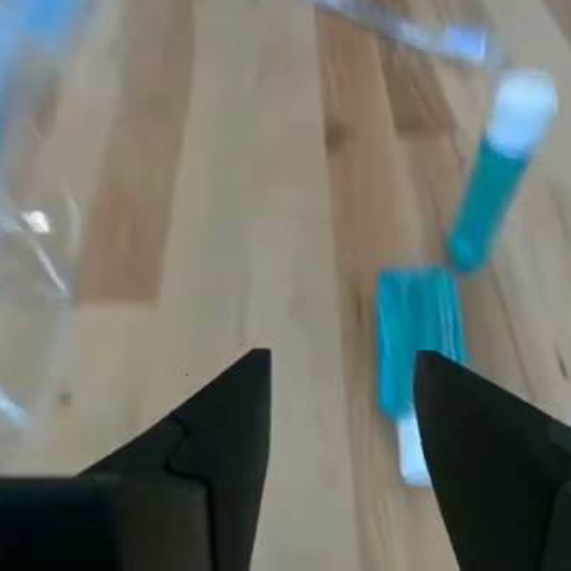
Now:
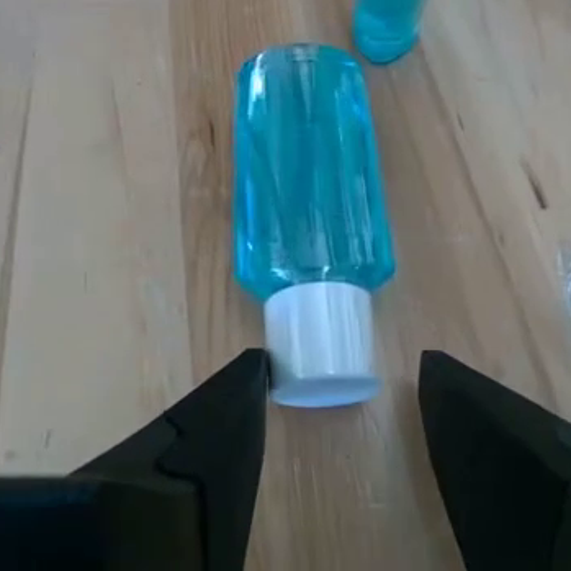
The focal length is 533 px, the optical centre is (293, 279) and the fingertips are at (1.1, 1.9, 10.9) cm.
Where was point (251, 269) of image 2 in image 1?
[390, 398]
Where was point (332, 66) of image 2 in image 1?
[438, 279]
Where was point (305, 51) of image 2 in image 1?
[423, 271]
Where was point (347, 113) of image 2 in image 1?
[447, 309]
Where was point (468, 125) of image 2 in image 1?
[519, 316]
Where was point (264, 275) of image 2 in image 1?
[398, 402]
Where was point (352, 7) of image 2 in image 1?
[450, 231]
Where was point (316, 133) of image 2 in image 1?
[426, 317]
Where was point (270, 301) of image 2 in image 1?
[400, 422]
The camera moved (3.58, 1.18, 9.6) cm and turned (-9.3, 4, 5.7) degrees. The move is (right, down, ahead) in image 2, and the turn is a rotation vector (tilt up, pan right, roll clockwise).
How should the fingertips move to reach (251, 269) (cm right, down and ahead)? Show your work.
Same point in image 1: (390, 398)
Lens distortion: small
Without the rotation = (390, 398) rotated by (9.3, -4, -5.7) degrees = (357, 301)
Disparity in x = 357 − 251 = 106 px
Pixels from centre = 357 − 293 = 64 px
Depth = (focal length × move right − pixels from centre × move ahead) / disparity = (533 × 3.58 − 64 × 9.6) / 106 = (1908.14 − 614.4) / 106 = 1293.74 / 106 = 12.2 cm
Right of the camera = (x − centre x) × depth / focal length = (251 − 293) × 12.2 / 533 = -1.0 cm
Down from the camera = (y − centre y) × depth / focal length = (269 − 279) × 12.2 / 533 = -0.2 cm
From the fingertips = (right, down, depth) − fingertips = (-1.0, -0.2, 12.2) − (1.1, 1.9, 10.9) = (-2.1, -2.1, 1.3) cm
Between the fingers? no
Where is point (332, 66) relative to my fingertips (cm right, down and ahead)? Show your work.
Same point in image 1: (438, 279)
Lens distortion: small
Without the rotation = (438, 279) rotated by (9.3, -4, -5.7) degrees = (396, 180)
Disparity in y = 180 − 66 = 114 px
Pixels from centre = 180 − 279 = -99 px
Depth = (focal length × move down − pixels from centre × move ahead) / disparity = (533 × 1.18 − (-99) × 9.6) / 114 = (628.94 − (-950.4)) / 114 = 1579.34 / 114 = 13.9 cm
Right of the camera = (x − centre x) × depth / focal length = (332 − 293) × 13.9 / 533 = 1.0 cm
Down from the camera = (y − centre y) × depth / focal length = (66 − 279) × 13.9 / 533 = -5.6 cm
From the fingertips = (right, down, depth) − fingertips = (1.0, -5.6, 13.9) − (1.1, 1.9, 10.9) = (-0.1, -7.5, 3.0) cm
Between the fingers? no
